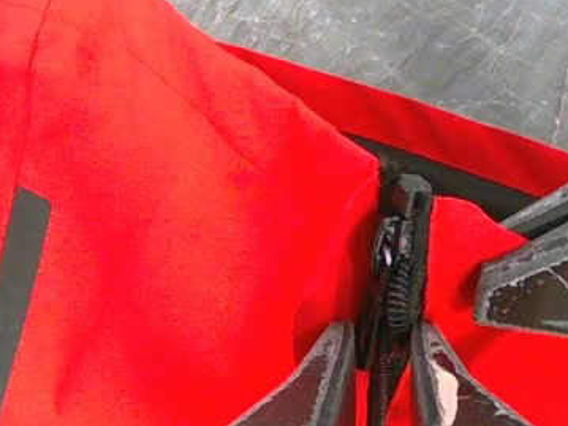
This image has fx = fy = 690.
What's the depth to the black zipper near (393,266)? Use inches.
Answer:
5.5
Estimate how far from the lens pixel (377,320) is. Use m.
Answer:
0.142
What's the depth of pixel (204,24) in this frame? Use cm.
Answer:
32.0
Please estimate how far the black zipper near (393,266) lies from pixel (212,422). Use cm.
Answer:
14.2
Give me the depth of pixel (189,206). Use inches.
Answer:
10.0
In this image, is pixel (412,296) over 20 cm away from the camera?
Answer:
no
